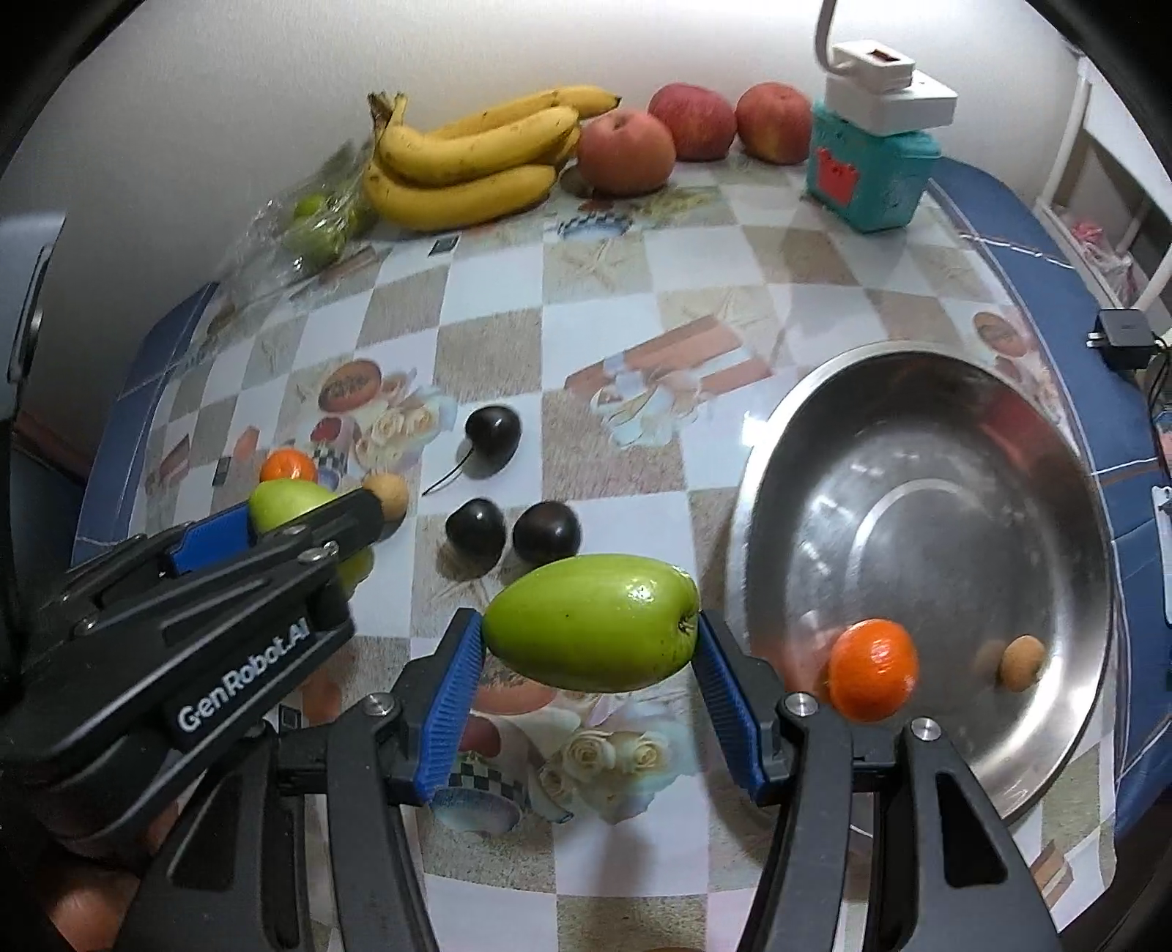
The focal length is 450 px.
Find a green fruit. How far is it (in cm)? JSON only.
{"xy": [584, 622], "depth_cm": 9.8}
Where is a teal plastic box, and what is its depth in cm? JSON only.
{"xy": [872, 180], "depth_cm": 19.3}
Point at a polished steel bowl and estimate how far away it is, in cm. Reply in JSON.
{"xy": [905, 487], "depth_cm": 17.8}
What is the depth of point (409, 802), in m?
0.062
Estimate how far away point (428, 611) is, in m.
0.200
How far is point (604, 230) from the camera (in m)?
0.264
